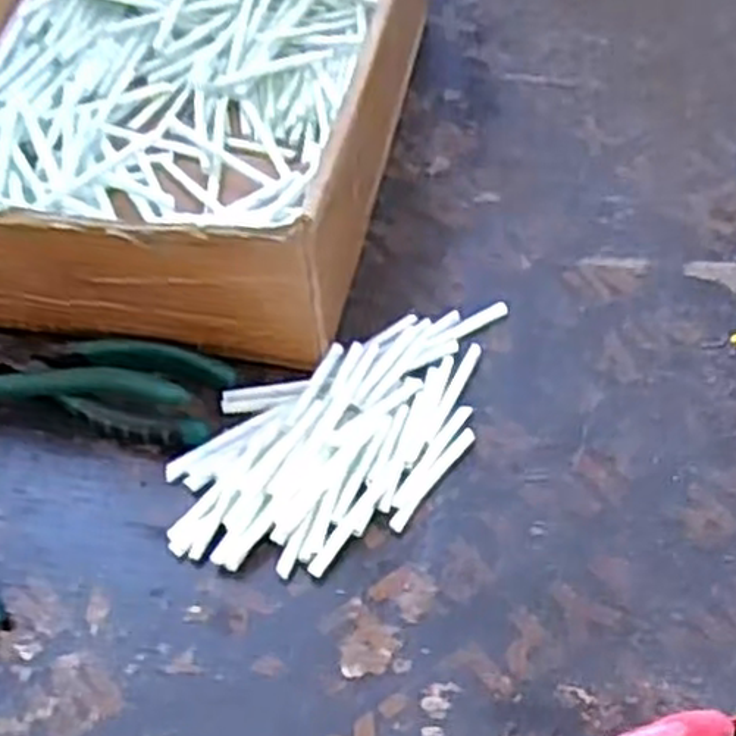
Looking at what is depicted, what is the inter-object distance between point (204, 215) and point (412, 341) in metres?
0.139

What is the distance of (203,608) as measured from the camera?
0.406 m

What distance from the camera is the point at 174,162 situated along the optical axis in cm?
57.9

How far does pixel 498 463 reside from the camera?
44.2 cm

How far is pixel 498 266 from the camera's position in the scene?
528 mm

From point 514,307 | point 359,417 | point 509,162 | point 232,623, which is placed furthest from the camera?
point 509,162

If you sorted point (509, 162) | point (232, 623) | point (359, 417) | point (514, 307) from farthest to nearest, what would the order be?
1. point (509, 162)
2. point (514, 307)
3. point (359, 417)
4. point (232, 623)

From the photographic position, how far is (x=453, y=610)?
39.6 centimetres

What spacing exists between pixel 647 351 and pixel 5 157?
13.69 inches

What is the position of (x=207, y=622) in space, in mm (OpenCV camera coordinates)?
(-67, 108, 402)

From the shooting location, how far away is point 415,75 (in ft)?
2.111

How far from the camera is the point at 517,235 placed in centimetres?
54.3

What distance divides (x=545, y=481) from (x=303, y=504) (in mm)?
111

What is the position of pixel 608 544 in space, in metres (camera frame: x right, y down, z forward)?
(0.108, 0.078, 0.412)

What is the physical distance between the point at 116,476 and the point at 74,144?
0.205 m

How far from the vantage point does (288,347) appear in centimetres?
47.0

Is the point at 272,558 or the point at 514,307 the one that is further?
the point at 514,307

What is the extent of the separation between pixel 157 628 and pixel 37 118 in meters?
0.299

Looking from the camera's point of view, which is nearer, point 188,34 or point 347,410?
point 347,410

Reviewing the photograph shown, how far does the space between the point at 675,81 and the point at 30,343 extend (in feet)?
1.358

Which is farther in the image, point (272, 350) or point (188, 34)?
point (188, 34)

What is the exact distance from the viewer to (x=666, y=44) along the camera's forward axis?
65.3 cm

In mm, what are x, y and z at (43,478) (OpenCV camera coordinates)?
(-146, 53, 454)
